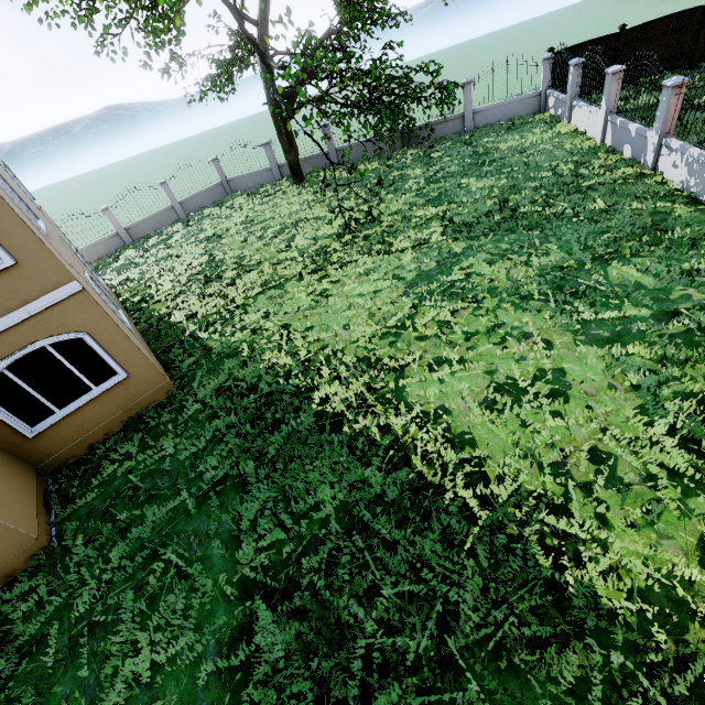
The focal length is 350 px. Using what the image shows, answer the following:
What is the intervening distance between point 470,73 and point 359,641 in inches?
1772

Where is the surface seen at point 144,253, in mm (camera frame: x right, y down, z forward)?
(-10686, -5074, 18141)

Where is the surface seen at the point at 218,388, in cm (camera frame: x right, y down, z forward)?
(-334, 89, 880)

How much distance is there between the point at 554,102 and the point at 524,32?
45.0 metres

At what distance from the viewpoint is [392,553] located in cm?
491

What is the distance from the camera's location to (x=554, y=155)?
43.1 ft

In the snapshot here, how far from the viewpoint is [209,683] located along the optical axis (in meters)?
4.54

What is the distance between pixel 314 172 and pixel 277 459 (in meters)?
19.5

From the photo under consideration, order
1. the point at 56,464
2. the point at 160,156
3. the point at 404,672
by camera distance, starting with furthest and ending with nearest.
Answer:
the point at 160,156
the point at 56,464
the point at 404,672

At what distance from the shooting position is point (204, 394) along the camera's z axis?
8.53 m

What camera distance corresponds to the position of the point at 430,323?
8.36m

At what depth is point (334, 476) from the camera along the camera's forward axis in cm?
608

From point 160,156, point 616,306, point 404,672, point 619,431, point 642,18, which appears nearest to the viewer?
point 404,672

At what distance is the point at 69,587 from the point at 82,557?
47 cm

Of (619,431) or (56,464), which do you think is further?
(56,464)

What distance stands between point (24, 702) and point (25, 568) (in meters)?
2.39

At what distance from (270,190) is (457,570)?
22.0 metres

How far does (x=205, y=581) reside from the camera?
5320 mm

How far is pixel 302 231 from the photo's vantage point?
49.5ft

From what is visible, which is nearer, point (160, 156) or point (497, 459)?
point (497, 459)

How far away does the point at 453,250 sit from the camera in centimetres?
1055

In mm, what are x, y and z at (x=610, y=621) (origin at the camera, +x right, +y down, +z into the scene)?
(2960, 3086, 4039)

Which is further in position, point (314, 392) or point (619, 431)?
point (314, 392)
